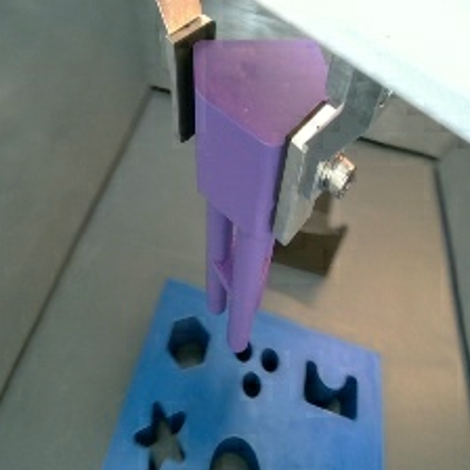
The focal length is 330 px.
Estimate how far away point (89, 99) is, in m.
0.481
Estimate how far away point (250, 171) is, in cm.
14.3
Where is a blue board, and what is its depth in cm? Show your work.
Location: (303, 410)
Edge pixels: (129, 391), (380, 391)
Size in the image = 380 - 129 = 251 px
Physical size ~ 23.7 cm
Depth = focal length * physical size / size in the image = 330 * 23.7 / 251 = 31.2 cm
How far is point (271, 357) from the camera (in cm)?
33.2
